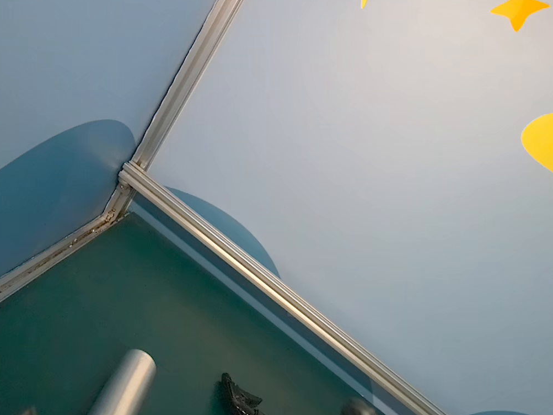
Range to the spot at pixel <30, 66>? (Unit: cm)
28.4cm.

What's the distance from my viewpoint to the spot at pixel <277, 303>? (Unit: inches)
27.5in.

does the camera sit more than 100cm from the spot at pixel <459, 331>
No.

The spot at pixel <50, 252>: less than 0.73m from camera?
Yes.

